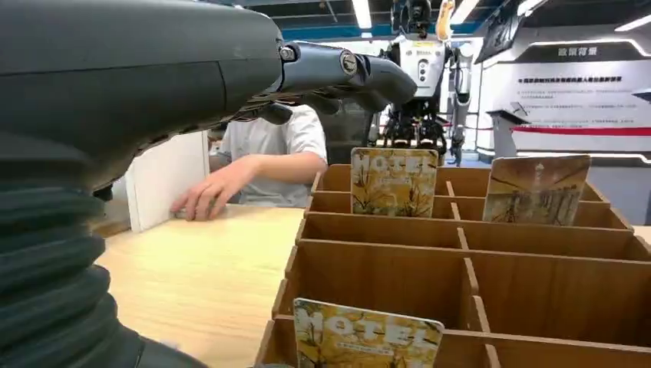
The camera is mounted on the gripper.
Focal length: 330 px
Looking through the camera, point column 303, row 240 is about 7.5 inches away.
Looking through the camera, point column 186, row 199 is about 22.2 inches away.
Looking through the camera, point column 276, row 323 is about 5.6 inches away.
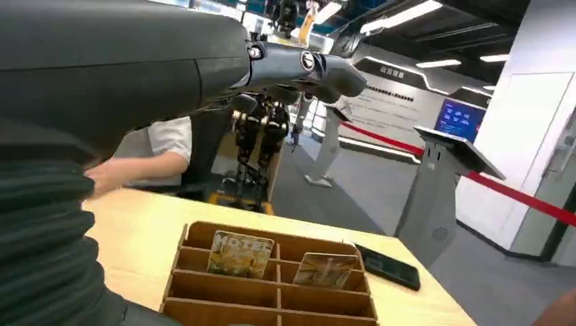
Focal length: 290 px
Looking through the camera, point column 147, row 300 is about 13.5 inches away.
